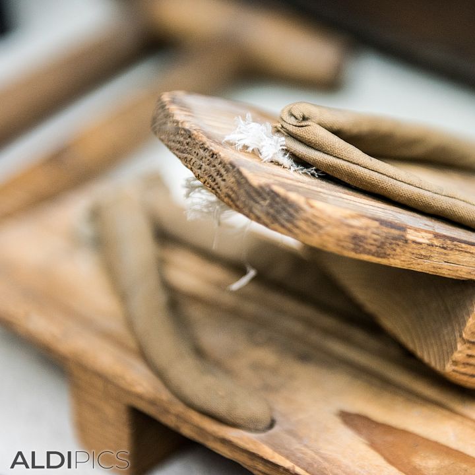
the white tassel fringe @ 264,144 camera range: 33.1 centimeters
